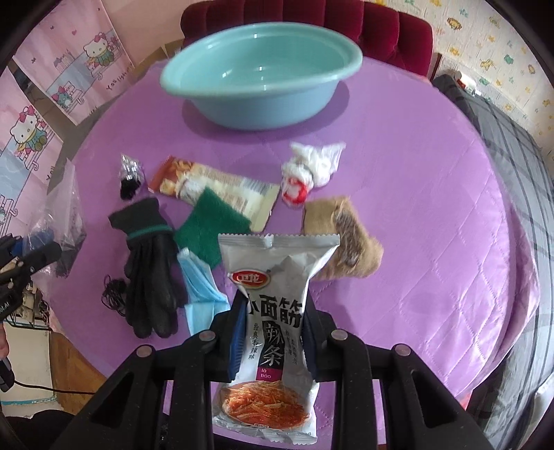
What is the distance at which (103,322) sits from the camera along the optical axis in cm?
19.3

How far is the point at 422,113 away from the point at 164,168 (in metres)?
0.405

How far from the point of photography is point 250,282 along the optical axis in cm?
11.2

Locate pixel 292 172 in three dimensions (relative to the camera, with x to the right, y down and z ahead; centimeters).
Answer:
(1.8, -6.3, 19.1)

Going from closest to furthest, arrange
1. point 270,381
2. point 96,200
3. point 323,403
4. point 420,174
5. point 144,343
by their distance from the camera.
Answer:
point 270,381 < point 323,403 < point 144,343 < point 420,174 < point 96,200

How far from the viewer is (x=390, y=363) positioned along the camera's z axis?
0.063m

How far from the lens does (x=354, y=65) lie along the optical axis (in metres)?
0.160

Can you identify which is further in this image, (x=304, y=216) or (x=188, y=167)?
(x=188, y=167)

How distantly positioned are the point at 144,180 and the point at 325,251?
0.263 meters

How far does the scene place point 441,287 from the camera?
0.167 metres

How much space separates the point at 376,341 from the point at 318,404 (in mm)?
82

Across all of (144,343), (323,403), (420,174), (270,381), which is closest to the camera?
(270,381)

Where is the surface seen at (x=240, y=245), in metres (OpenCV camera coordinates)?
(-0.019, 0.003, 0.123)

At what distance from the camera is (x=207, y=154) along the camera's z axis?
0.250 meters

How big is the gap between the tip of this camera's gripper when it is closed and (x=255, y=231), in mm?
91

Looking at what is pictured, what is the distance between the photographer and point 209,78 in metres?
0.269

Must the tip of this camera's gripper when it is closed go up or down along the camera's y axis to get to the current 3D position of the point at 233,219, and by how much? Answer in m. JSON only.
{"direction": "up", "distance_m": 0.056}

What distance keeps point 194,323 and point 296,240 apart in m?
0.123

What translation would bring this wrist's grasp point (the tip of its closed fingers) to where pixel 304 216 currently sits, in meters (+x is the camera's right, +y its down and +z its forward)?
(0.025, -0.057, 0.050)

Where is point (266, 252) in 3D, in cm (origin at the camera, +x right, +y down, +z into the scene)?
(-0.3, 0.7, 11.5)

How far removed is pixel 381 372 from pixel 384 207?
7.11 inches

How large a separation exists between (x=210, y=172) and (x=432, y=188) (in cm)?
26.7

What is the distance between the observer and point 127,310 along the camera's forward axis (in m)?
0.177

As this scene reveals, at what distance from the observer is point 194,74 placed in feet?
0.800

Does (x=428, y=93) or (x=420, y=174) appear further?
(x=428, y=93)

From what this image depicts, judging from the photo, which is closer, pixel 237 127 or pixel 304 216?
pixel 304 216

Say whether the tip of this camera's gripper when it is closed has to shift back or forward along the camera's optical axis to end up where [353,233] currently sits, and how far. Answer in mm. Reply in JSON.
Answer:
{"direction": "forward", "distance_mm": 28}
